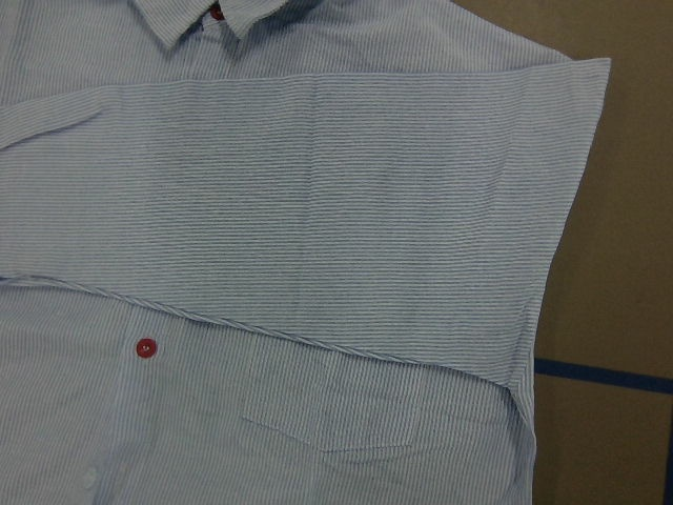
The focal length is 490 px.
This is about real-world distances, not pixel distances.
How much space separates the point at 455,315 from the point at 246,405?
14.8 cm

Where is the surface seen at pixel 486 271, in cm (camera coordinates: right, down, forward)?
(9.8, 1.4, 32.2)

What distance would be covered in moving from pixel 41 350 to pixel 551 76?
0.392m

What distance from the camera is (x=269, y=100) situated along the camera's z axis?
1.119 ft

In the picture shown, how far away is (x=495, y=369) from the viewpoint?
314 mm

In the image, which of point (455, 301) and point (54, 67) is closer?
point (455, 301)

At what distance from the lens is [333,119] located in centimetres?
33.7

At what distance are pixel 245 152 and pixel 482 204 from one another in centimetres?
16.6

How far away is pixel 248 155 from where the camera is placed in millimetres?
337

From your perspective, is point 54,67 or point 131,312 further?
point 54,67

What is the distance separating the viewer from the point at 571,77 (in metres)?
0.327

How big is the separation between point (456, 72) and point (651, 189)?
152 millimetres

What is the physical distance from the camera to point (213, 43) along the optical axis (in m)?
0.346

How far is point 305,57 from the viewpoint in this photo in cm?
34.3

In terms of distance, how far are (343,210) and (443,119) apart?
0.307ft

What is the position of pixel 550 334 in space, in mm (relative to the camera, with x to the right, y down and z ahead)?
(139, 54, 319)

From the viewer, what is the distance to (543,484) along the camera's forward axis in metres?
0.310

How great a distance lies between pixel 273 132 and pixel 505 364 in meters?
0.219

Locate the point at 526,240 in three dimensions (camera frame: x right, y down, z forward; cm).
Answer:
(12.5, -0.7, 32.2)

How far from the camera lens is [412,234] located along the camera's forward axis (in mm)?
328

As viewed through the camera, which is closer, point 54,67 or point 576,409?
point 576,409
